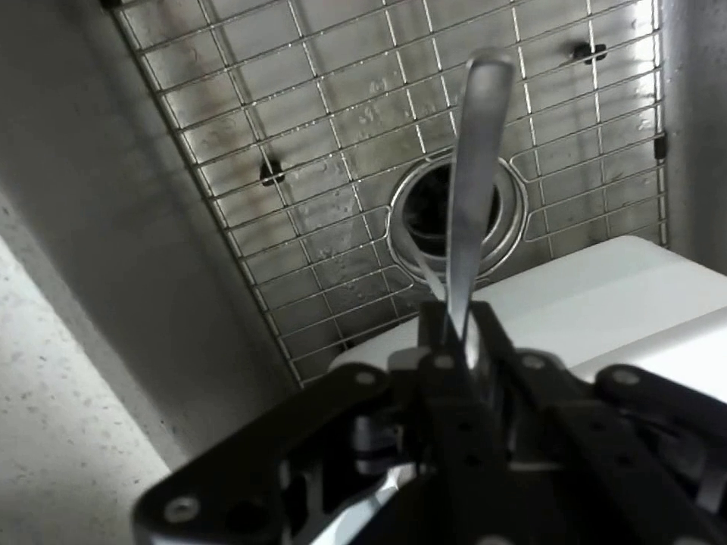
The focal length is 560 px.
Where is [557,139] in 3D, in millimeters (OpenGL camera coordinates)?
(154, 106, -447)

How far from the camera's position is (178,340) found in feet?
0.983

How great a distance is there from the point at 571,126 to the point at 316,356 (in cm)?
28.5

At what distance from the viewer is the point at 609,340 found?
0.346 meters

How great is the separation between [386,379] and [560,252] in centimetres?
40.9

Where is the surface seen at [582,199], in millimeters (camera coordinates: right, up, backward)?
(186, 62, -476)

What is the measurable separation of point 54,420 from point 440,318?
16.9cm

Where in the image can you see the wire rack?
[329, 113]

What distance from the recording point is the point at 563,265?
47.0cm

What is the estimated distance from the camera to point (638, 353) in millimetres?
320

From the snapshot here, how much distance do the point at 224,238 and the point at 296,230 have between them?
0.056m

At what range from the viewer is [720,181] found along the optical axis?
435mm

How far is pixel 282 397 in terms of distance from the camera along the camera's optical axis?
1.543 ft

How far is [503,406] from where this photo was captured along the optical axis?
12.7 centimetres

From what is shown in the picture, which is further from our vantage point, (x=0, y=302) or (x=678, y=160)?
(x=678, y=160)

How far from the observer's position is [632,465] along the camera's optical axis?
0.087 meters

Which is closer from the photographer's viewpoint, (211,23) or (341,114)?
(211,23)

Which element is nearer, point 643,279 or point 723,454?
point 723,454
